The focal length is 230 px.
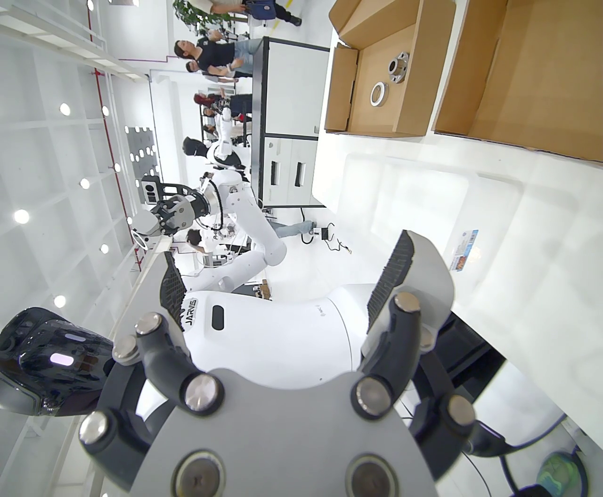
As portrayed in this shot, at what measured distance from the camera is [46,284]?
3.204 metres

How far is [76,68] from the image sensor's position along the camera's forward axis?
3.631 meters

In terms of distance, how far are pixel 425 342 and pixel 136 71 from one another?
21.432ft

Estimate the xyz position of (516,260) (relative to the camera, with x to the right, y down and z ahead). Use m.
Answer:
(0.300, 0.026, 0.274)

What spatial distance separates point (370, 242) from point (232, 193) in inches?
14.78

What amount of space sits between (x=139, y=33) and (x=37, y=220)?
4.082 m

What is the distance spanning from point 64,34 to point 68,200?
2.442 meters

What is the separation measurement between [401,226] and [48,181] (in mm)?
4818

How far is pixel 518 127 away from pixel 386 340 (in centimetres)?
36.3

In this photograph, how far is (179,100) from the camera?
15.581 ft

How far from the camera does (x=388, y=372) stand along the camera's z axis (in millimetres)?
61

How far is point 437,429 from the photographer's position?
0.061 m

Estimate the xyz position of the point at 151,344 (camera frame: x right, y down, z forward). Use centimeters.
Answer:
(-4.3, 3.3, 7.1)

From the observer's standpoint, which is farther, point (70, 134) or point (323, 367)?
point (70, 134)

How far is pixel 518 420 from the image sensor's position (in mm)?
548

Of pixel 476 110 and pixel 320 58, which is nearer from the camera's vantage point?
pixel 476 110

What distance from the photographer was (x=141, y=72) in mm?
4531

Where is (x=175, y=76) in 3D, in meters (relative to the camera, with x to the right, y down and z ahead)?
(-2.340, -3.405, 4.555)

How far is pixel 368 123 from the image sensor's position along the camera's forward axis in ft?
1.831

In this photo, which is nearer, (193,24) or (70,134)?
(193,24)

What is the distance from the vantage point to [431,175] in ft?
1.284

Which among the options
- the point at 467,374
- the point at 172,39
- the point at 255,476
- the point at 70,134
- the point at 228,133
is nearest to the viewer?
the point at 255,476

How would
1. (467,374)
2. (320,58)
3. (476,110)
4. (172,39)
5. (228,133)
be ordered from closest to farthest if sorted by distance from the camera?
(476,110) < (467,374) < (320,58) < (228,133) < (172,39)
